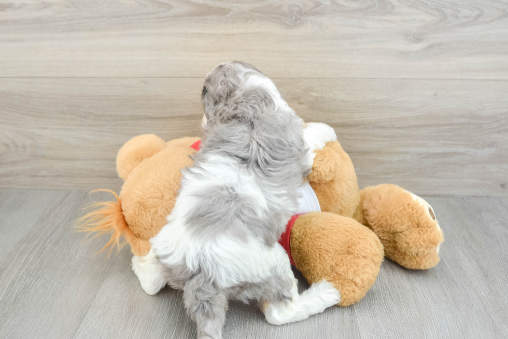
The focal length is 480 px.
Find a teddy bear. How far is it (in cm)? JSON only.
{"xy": [306, 236], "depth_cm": 56.7}
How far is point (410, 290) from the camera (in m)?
0.58
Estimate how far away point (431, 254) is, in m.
0.59
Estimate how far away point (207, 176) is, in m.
0.51
